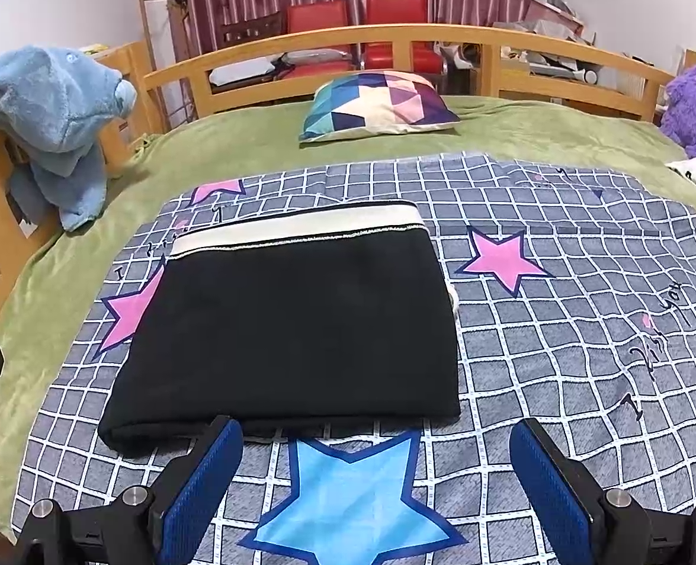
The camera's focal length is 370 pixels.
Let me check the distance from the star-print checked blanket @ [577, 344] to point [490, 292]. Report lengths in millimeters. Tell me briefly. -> The 3D distance between the star-print checked blanket @ [577, 344] and point [490, 292] comes to 116 mm.
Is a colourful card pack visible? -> no
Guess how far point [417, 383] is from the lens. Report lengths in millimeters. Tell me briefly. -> The depth of point [417, 383] is 285 mm.
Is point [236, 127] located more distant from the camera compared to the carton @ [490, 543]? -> I can't spot any carton.
